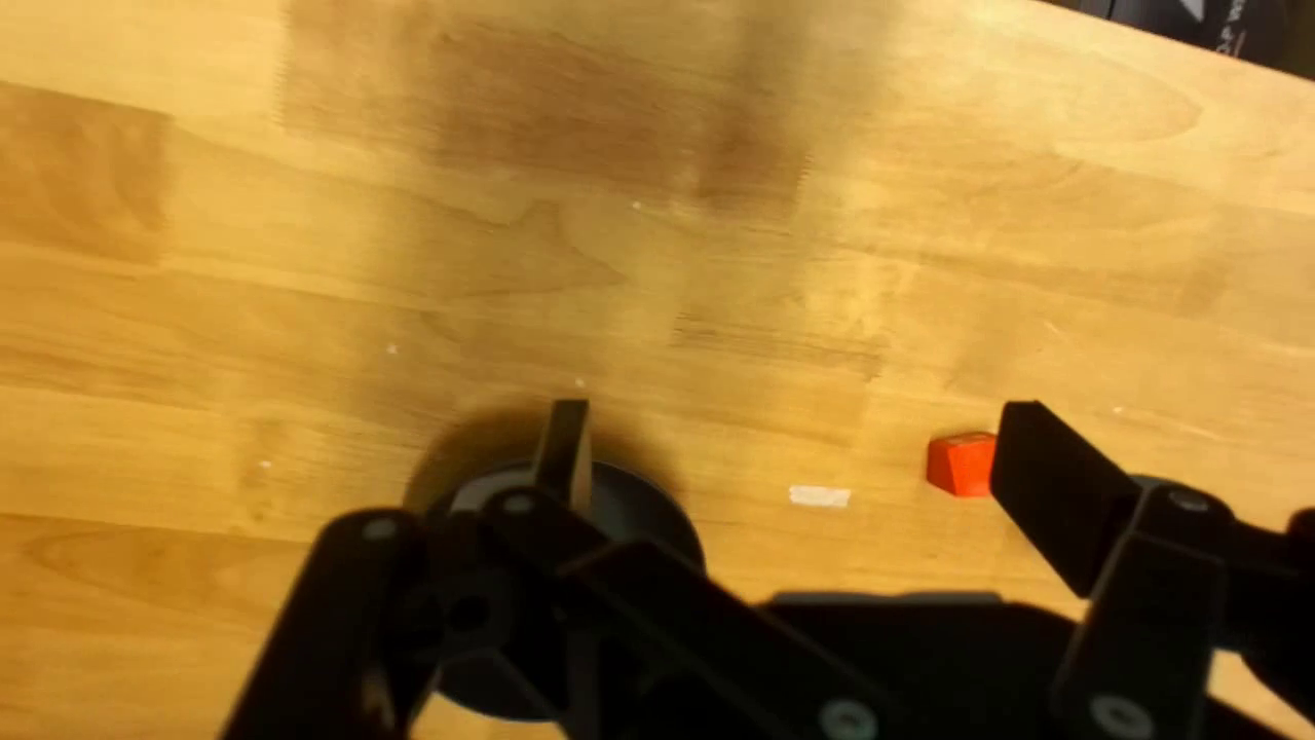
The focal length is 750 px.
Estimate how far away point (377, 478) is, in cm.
43.6
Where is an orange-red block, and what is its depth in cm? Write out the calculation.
Position in the image: (961, 453)
Opposite edges: (961, 434), (961, 496)
Size in pixels = 496 - 434 = 62 px
True size ≈ 4.1 cm
Distance from the camera = focal length × true size / size in pixels = 750 × 4.1 / 62 = 49.6 cm
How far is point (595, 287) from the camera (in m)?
0.422
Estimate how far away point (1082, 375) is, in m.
0.473
